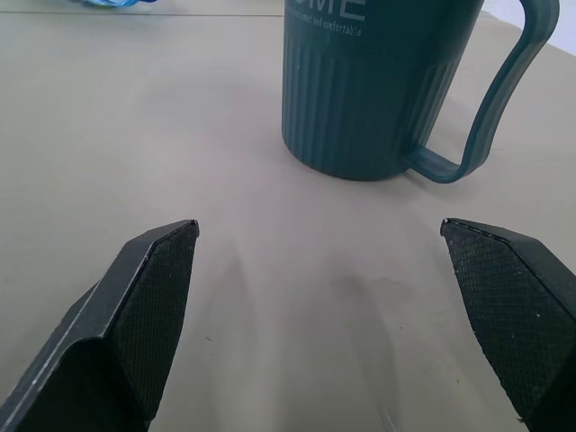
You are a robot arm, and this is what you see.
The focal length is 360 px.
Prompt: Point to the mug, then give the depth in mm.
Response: <378, 90>, 137 millimeters

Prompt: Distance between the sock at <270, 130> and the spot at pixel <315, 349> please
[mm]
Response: sock not found

